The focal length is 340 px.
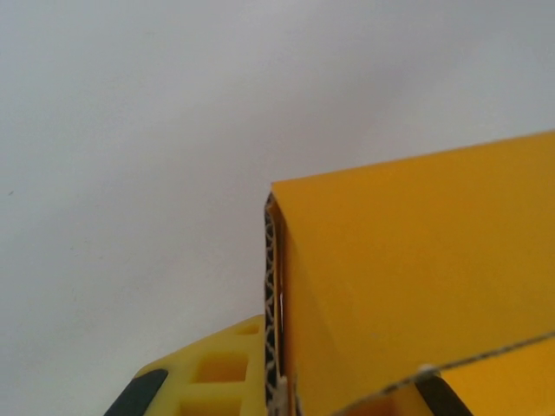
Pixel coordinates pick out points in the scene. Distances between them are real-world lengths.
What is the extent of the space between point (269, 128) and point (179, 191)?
0.08 m

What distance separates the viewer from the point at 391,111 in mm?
261

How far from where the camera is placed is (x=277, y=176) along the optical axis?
24.8cm

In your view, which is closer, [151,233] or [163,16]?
[151,233]

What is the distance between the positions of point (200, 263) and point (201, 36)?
0.19 metres

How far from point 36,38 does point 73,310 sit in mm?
224

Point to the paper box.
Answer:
[274,295]

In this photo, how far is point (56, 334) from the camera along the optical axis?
0.724 feet

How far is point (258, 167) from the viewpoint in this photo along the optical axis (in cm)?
25.0

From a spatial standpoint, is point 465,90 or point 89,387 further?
point 465,90

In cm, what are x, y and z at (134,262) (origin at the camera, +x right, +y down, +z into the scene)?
(-9.6, 3.7, 23.3)

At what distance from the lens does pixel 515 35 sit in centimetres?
27.7

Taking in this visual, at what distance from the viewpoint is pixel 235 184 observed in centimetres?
24.7

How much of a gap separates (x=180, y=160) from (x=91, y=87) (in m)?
0.10

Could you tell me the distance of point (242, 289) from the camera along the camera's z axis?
22.8 cm

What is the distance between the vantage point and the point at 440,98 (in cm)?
26.4

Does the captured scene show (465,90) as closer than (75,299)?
No

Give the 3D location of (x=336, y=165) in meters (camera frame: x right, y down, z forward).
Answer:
(0.046, -0.032, 0.250)
